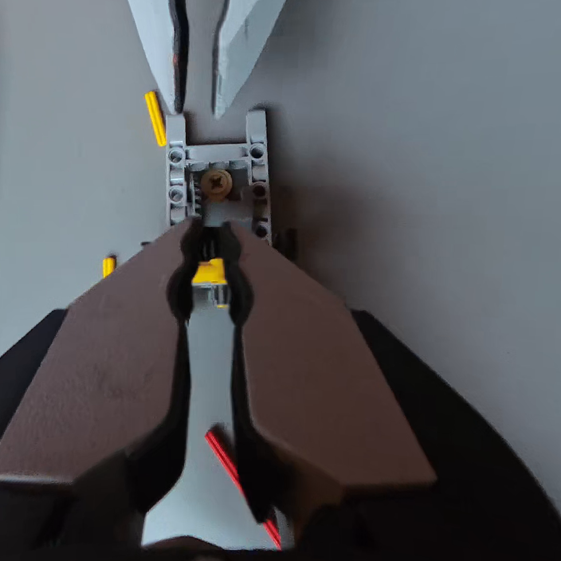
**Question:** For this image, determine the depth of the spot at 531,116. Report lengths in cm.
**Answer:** ~19.8cm.

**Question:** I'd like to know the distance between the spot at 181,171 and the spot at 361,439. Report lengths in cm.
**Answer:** ~13.3cm.

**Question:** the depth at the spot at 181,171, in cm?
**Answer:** ~17.6cm.

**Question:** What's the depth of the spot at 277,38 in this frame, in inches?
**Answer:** ~7.6in.

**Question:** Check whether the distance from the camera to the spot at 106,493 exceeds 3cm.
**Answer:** Yep.

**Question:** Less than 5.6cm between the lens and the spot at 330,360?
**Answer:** Nope.

